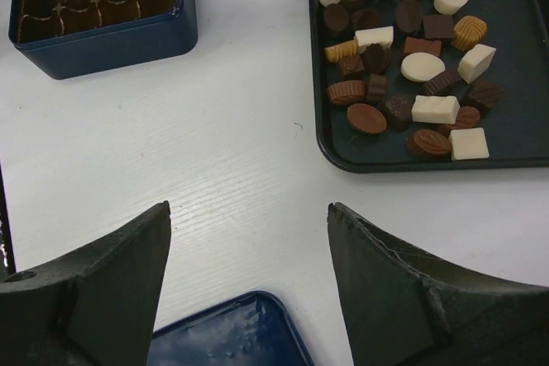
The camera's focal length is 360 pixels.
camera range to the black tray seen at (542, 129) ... 313 millimetres
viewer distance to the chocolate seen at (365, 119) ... 321 millimetres
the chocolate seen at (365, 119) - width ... 25 millimetres
